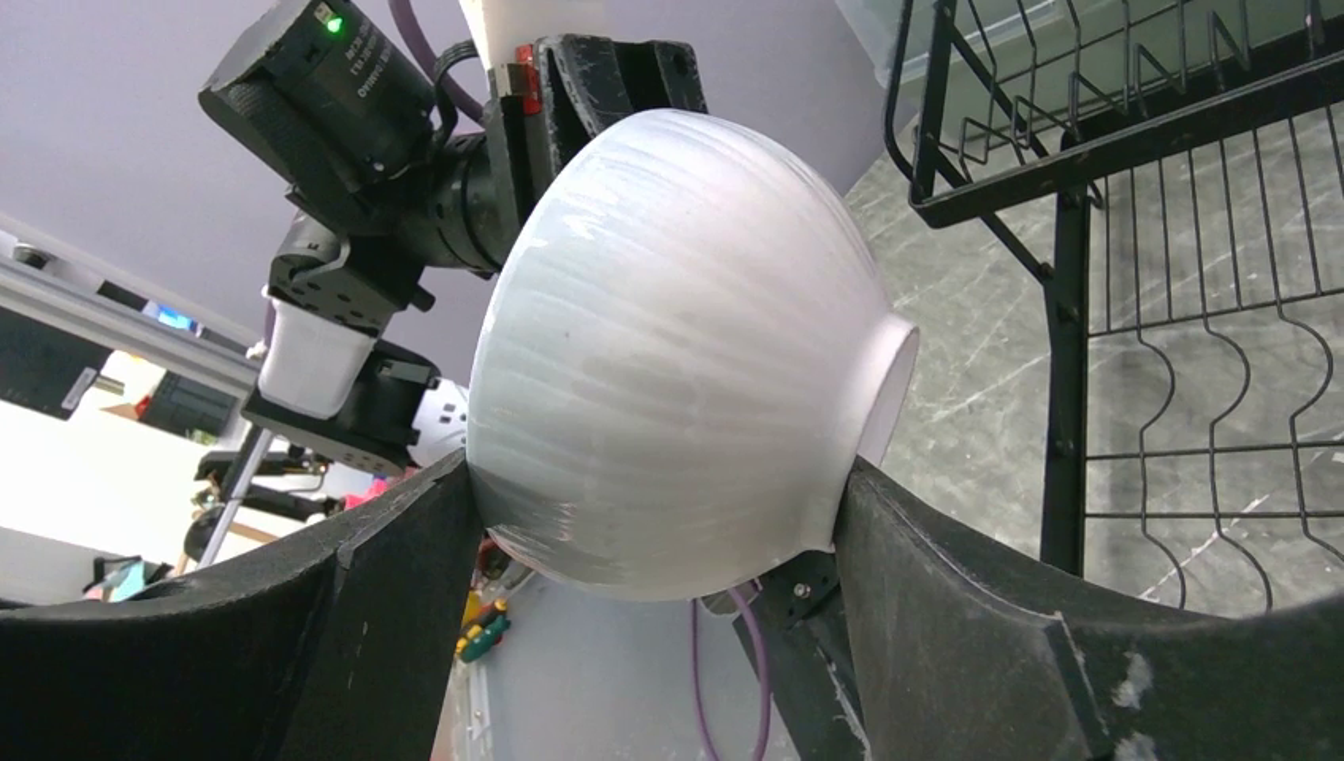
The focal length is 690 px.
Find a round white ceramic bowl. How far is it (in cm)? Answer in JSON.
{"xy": [693, 368], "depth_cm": 12.2}
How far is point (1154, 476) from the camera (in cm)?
42.0
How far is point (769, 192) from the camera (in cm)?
13.4
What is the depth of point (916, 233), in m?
0.667
